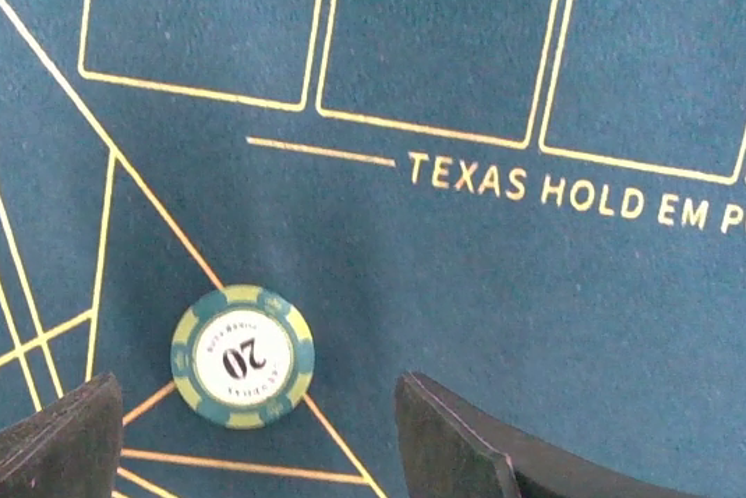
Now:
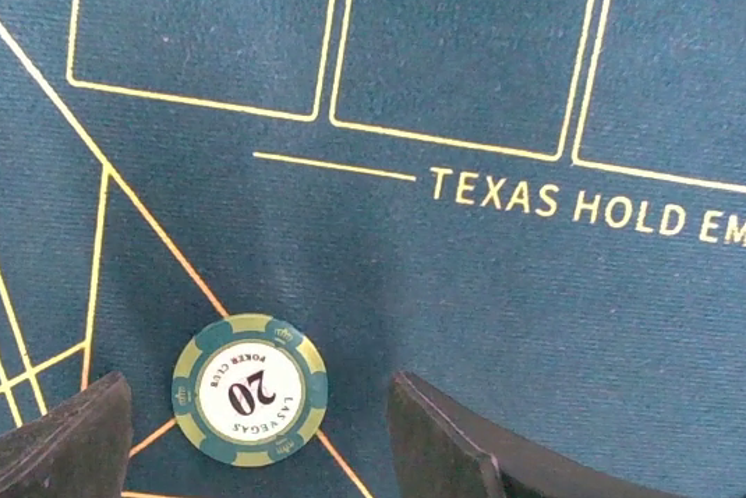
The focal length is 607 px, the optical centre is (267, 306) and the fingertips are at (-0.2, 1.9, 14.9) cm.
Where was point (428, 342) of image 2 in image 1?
[407, 314]
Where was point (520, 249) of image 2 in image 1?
[492, 229]
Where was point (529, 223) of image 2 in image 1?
[499, 205]
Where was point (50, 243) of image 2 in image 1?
[62, 219]
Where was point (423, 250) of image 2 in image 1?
[401, 229]
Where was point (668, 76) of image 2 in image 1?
[626, 70]
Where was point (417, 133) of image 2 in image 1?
[396, 121]
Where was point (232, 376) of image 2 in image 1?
[226, 342]
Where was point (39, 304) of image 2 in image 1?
[51, 276]
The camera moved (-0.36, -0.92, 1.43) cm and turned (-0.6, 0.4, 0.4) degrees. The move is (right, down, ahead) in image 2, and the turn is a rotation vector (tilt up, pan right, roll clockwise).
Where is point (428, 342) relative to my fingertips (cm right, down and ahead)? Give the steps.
Match in image 1: (407, 314)
Lens distortion: small
With the camera's turn undone = (407, 314) rotated by (0.6, -0.4, -0.4) degrees = (403, 307)
Shift in y = 307 − 342 = -35 px
Pixels from centre = 307 − 306 = 1 px
Depth = (focal length × move down − pixels from centre × move ahead) ÷ shift = (607 × (-0.92) − 1 × 1.43) ÷ (-35) = (-558.44 − 1.43) ÷ (-35) = -559.87 ÷ (-35) = 16.0 cm
Right of the camera = (x − centre x) × depth ÷ focal length = (428 − 267) × 16.0 ÷ 607 = 4.2 cm
Down from the camera = (y − centre y) × depth ÷ focal length = (342 − 306) × 16.0 ÷ 607 = 0.9 cm
From the fingertips = (right, down, depth) − fingertips = (4.2, 0.9, 16.0) − (-0.2, 1.9, 14.9) = (4.4, -1.0, 1.1) cm
Is that point where the fingertips would close? maybe
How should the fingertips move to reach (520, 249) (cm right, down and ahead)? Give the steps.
Match in image 1: (492, 229)
Lens distortion: small
With the camera's turn undone = (492, 229) rotated by (0.6, -0.4, -0.4) degrees = (487, 221)
Shift in x = 487 − 520 = -33 px
Pixels from centre = 487 − 267 = 220 px
Depth = (focal length × move right − pixels from centre × move ahead) ÷ shift = (607 × (-0.36) − 220 × 1.43) ÷ (-33) = (-218.52 − 314.6) ÷ (-33) = -533.12 ÷ (-33) = 16.2 cm
Right of the camera = (x − centre x) × depth ÷ focal length = (520 − 267) × 16.2 ÷ 607 = 6.8 cm
Down from the camera = (y − centre y) × depth ÷ focal length = (249 − 306) × 16.2 ÷ 607 = -1.5 cm
From the fingertips = (right, down, depth) − fingertips = (6.8, -1.5, 16.2) − (-0.2, 1.9, 14.9) = (7.0, -3.4, 1.3) cm
Is that point where the fingertips would close? no
